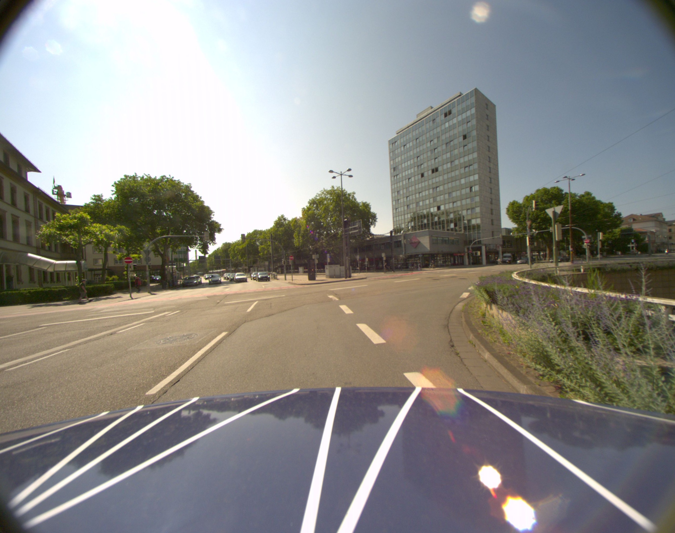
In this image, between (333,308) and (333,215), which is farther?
(333,215)

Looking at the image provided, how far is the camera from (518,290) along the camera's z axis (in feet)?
17.2

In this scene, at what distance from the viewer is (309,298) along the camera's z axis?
40.8 ft

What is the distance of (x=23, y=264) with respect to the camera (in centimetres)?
2253

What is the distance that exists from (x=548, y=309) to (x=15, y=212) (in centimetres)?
4272

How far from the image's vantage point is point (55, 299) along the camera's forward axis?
19.4m

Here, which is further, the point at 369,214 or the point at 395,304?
the point at 369,214

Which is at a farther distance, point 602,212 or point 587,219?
point 602,212

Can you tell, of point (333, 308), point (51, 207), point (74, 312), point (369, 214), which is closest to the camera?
point (333, 308)

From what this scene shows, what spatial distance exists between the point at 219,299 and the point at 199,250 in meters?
40.4

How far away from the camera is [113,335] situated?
6.93 metres

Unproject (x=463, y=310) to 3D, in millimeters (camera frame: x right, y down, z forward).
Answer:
(4139, 1370, 7869)

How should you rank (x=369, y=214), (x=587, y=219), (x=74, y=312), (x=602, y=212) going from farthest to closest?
(x=602, y=212)
(x=587, y=219)
(x=369, y=214)
(x=74, y=312)

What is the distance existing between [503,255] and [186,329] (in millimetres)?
77476

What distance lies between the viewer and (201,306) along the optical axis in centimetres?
1211

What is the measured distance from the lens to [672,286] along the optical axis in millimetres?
12281

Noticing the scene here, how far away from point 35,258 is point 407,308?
35.5 m

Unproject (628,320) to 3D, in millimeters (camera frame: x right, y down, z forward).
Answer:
(3081, 545, 2518)

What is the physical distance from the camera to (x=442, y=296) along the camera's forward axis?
11.0m

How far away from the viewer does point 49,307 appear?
16.9m

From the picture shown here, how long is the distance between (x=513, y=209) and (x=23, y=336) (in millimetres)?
90352

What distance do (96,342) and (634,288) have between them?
74.4ft

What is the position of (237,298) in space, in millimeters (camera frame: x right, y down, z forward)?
(-6216, 1813, 14525)
